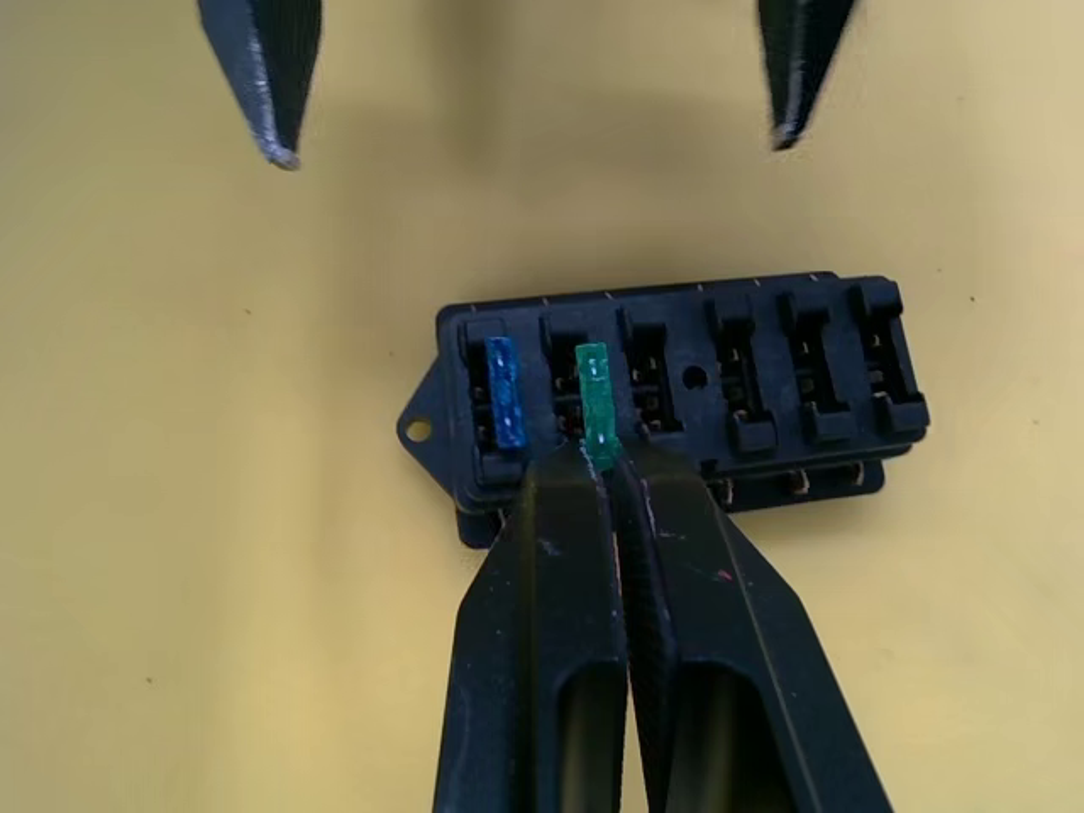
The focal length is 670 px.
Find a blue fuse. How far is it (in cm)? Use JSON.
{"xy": [505, 405], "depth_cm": 11.8}
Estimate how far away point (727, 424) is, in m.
0.127
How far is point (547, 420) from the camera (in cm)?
11.9
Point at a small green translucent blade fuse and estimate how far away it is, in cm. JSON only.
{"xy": [600, 422], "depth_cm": 10.5}
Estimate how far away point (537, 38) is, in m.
0.159
